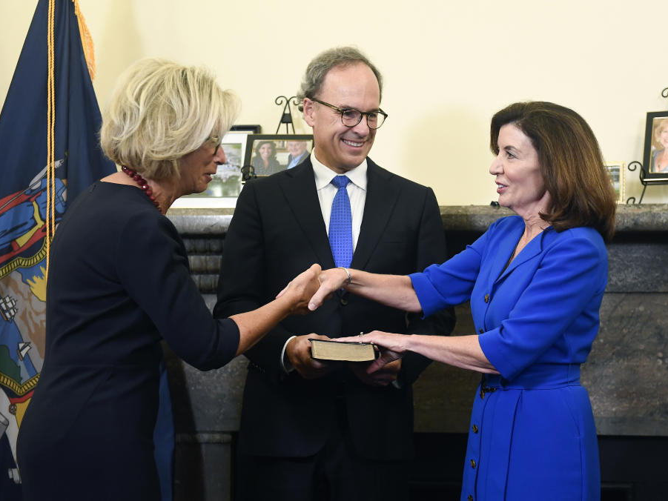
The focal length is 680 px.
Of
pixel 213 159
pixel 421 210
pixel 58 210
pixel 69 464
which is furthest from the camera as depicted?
pixel 58 210

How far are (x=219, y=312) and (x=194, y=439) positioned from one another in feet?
3.25

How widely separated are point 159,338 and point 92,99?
1.51m

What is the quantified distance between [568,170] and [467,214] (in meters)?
0.86

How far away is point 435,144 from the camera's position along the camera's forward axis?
3.00m

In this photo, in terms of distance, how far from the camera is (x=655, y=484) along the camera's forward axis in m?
2.78

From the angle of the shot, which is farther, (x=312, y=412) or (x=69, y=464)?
(x=312, y=412)

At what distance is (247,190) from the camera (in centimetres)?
223

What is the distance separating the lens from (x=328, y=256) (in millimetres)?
2164

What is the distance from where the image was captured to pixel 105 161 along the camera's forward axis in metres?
2.79

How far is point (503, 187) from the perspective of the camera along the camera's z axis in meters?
1.89

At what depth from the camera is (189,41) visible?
309 centimetres

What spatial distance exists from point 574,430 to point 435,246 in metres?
0.75

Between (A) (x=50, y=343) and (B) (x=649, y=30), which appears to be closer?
(A) (x=50, y=343)

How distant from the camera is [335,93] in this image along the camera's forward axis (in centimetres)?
224

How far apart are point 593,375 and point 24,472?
82.2 inches

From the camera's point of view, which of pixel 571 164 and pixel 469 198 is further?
pixel 469 198

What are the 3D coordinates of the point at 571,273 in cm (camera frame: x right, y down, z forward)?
(58, 6, 168)

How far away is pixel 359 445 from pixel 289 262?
59 cm

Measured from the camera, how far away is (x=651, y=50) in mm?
2876

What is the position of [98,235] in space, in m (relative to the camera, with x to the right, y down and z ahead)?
(-0.53, -0.03, 1.53)

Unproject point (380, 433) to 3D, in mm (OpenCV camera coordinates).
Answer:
(139, 546, 2036)

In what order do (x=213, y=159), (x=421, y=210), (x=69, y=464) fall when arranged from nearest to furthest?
(x=69, y=464), (x=213, y=159), (x=421, y=210)
